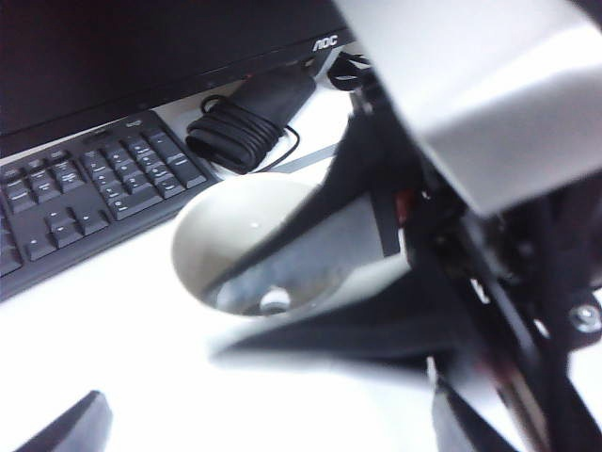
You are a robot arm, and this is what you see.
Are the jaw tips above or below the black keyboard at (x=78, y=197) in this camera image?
In the camera image, the jaw tips are below the black keyboard at (x=78, y=197).
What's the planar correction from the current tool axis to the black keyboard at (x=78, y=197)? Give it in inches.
To line the gripper up with the black keyboard at (x=78, y=197) in its own frame, it should move 7.0 in left and 2.6 in down.
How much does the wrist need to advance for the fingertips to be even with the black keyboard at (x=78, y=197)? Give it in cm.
Around 24.5 cm forward.
